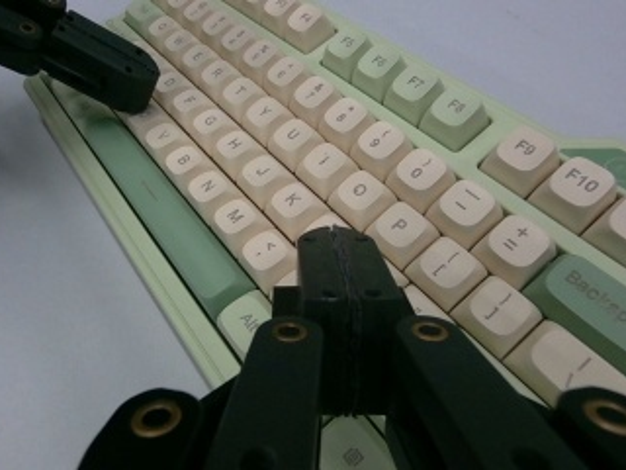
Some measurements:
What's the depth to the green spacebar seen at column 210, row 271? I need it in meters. 0.143 meters
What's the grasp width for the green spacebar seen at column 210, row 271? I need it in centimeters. 1.7 centimeters
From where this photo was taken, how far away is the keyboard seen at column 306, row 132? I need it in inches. 6.4 inches
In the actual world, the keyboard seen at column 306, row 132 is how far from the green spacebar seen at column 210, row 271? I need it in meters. 0.065 meters
